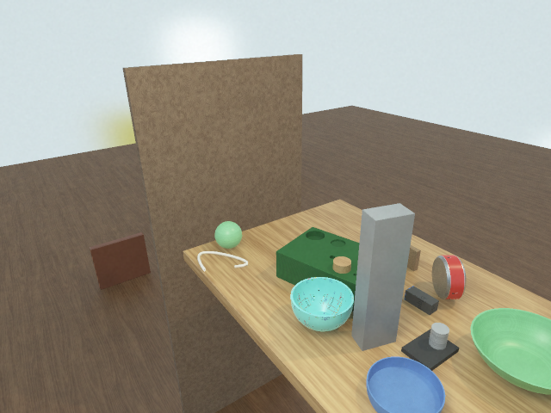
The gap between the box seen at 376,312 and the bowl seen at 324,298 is 0.006 metres.
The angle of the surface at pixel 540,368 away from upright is 90 deg.
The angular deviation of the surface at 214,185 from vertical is 0 deg.
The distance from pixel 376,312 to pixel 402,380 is 0.104 metres.
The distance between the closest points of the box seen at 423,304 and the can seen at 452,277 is 0.019 metres.
